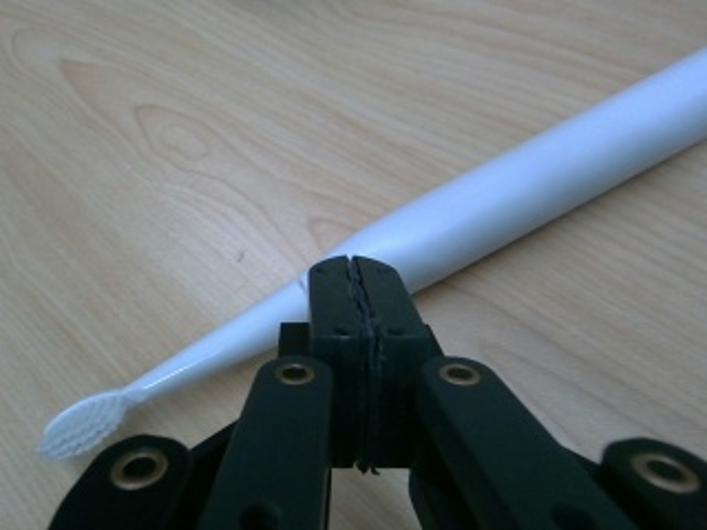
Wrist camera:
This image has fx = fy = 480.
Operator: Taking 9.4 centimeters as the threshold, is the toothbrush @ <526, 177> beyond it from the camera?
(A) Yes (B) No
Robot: (A)
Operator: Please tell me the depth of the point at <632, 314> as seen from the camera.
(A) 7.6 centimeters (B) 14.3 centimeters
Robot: (B)
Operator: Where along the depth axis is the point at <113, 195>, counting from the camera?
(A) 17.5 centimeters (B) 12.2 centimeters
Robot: (A)
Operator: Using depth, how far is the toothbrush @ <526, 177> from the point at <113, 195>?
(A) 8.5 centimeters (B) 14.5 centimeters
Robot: (B)
